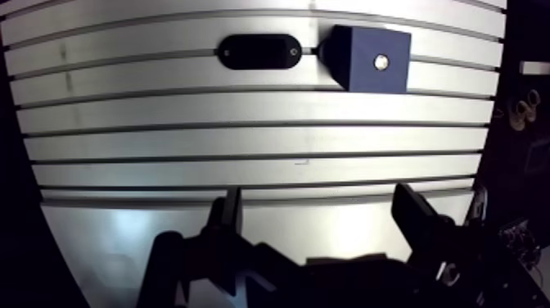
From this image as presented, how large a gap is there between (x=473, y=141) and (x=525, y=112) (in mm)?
1481

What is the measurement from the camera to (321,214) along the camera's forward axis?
1.610 feet

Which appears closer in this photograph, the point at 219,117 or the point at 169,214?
the point at 219,117

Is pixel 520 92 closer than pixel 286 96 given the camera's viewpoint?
No

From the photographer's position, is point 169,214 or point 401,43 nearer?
point 401,43

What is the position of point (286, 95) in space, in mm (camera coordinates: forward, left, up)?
(411, -32, 82)

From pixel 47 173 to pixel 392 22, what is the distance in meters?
0.590

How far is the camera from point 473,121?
436 millimetres

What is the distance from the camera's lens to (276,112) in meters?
0.421

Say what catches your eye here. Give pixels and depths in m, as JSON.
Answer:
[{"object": "black oval holder", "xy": [259, 51], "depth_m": 0.368}, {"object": "slotted aluminium table", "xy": [245, 139], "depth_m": 0.436}, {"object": "dark blue cube", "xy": [369, 60], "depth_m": 0.323}]

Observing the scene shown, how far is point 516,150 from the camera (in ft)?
5.199

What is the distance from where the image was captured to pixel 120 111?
40.9cm

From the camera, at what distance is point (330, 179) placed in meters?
0.472

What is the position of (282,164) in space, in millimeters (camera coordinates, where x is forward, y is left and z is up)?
(456, -29, -10)

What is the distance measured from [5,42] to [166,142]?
32.1 cm

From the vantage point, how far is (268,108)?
1.371 feet

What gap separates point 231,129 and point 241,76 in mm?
75

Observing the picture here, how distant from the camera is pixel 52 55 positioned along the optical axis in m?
0.362
